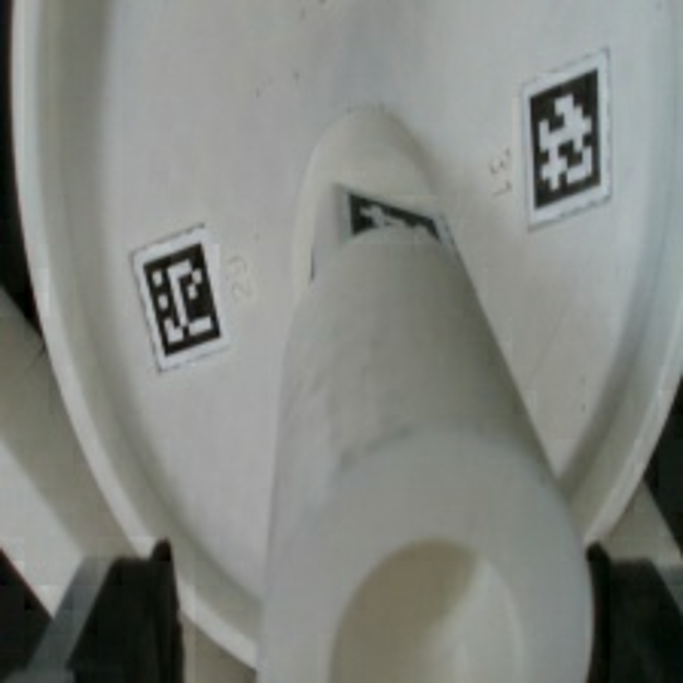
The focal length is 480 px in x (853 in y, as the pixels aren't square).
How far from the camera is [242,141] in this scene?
5.73 inches

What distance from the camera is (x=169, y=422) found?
0.550 feet

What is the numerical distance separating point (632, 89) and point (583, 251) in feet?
0.10

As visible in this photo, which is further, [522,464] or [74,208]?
[74,208]

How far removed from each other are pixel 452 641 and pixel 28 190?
13.3cm

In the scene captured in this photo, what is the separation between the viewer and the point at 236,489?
175mm

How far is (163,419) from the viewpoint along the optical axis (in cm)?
16.7

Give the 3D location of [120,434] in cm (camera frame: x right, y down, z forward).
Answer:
(-7.6, 1.9, 16.3)

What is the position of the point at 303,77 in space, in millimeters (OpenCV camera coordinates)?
(-13, -42, 141)

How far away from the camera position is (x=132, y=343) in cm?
16.0

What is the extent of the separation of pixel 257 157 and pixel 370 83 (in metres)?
0.04

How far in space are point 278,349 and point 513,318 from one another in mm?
78

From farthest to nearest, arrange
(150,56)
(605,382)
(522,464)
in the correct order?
(605,382), (150,56), (522,464)

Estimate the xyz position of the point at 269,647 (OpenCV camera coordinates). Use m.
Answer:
(-0.009, 0.021, 0.058)

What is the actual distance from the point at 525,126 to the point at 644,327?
0.182ft

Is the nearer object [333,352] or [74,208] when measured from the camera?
[333,352]

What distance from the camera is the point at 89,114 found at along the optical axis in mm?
141

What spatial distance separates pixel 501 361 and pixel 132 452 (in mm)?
137

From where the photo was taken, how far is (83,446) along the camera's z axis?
15.5cm

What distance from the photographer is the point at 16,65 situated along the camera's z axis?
12.8 cm

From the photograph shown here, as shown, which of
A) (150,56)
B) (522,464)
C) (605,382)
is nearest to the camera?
(522,464)

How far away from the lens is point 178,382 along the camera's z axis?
16.4cm
